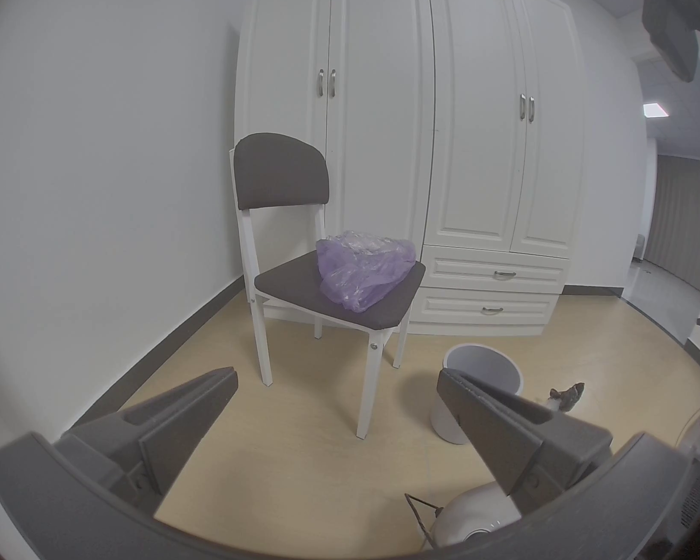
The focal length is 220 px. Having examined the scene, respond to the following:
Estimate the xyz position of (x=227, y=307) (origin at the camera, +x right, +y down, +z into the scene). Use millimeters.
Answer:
(-688, 166, 1151)

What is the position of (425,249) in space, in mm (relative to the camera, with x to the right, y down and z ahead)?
(305, -120, 870)

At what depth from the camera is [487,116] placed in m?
0.632

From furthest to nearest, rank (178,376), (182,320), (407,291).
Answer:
1. (182,320)
2. (178,376)
3. (407,291)

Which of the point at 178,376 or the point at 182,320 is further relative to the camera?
the point at 182,320

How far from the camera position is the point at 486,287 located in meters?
0.912

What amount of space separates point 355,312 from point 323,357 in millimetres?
548

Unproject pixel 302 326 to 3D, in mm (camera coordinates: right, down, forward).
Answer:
(-227, 231, 1061)

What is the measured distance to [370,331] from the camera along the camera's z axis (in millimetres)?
421

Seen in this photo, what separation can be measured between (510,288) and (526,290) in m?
0.097

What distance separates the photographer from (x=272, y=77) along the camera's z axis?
0.623 m

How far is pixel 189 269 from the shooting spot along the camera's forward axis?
851mm

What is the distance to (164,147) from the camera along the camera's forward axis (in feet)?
1.906

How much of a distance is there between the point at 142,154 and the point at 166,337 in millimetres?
715

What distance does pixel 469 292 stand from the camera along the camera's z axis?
0.932 m

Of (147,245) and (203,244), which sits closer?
(147,245)

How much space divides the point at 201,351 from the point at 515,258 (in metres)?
1.415

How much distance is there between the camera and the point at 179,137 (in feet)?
2.084

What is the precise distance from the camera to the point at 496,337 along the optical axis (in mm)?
1020

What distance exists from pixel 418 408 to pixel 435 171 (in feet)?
2.738

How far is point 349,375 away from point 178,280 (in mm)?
810

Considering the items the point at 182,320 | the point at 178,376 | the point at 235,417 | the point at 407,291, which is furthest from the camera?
the point at 182,320
